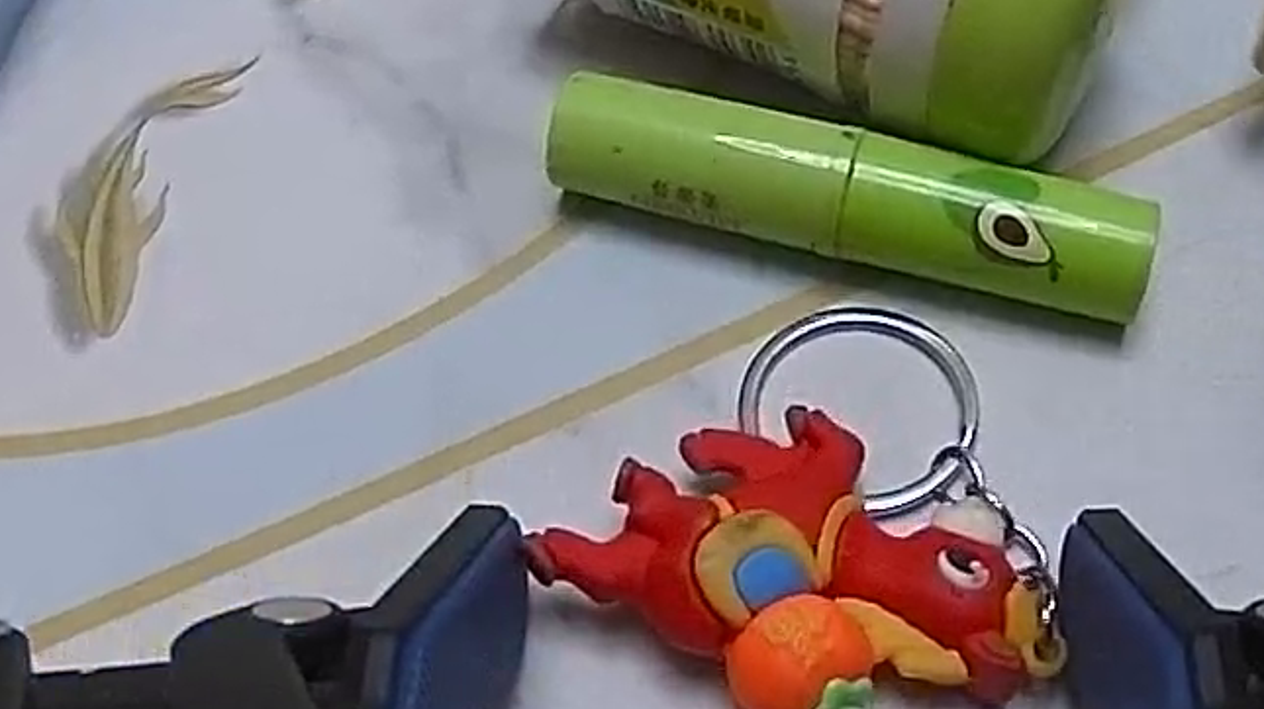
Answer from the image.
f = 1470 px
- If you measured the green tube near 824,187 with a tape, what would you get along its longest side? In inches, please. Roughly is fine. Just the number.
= 3
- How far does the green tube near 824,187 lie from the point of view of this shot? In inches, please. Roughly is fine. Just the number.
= 7
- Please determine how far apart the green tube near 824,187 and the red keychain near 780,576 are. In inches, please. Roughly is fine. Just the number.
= 2
